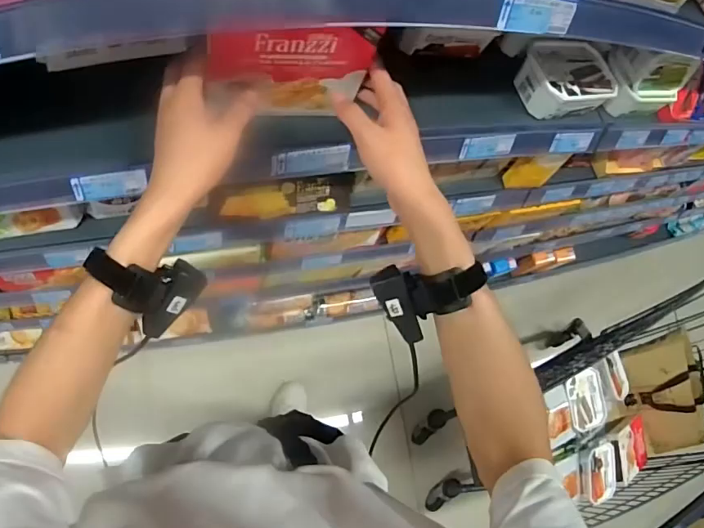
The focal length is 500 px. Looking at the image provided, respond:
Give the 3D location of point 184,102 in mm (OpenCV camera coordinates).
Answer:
(-134, -133, 379)

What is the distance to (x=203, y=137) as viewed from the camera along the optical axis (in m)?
0.37

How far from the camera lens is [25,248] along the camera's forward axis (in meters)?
0.63

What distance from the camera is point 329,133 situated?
21.40 inches

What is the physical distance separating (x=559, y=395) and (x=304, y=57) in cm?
101.9

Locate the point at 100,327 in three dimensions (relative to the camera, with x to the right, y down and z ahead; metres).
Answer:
(-0.187, 0.051, 0.342)

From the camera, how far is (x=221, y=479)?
16.65 inches

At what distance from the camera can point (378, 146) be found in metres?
0.41

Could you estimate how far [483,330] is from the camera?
1.366ft

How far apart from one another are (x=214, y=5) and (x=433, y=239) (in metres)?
0.38

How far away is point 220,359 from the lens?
4.488 ft

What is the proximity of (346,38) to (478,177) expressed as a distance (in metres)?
0.45

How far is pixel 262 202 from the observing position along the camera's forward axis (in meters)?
0.69

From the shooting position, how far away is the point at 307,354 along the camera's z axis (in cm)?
146.1

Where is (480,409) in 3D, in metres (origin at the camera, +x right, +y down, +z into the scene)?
(0.114, 0.125, 0.414)

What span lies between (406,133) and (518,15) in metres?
0.14
